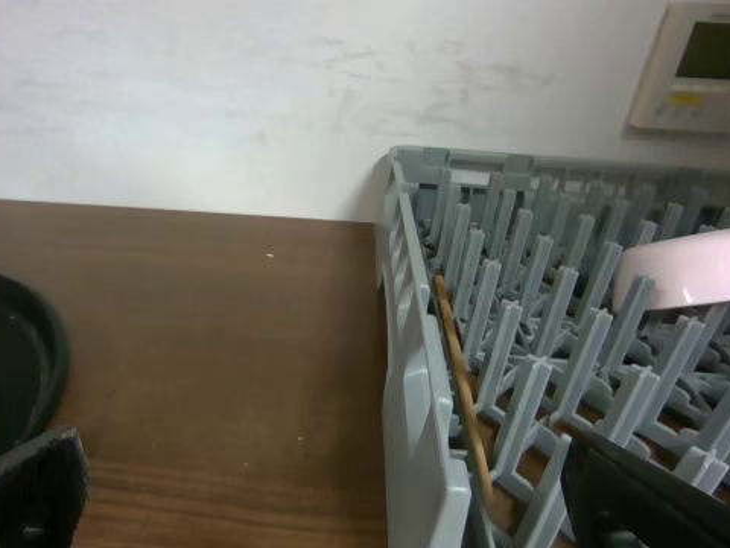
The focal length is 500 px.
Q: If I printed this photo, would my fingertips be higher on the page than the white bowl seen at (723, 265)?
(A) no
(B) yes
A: A
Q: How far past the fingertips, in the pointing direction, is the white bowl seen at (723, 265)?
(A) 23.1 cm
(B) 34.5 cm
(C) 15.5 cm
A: A
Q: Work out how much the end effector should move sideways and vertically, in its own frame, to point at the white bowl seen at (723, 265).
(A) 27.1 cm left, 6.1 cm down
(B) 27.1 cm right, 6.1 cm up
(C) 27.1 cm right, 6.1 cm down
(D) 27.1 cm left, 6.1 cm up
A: C
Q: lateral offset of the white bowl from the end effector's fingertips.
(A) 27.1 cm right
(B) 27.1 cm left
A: A
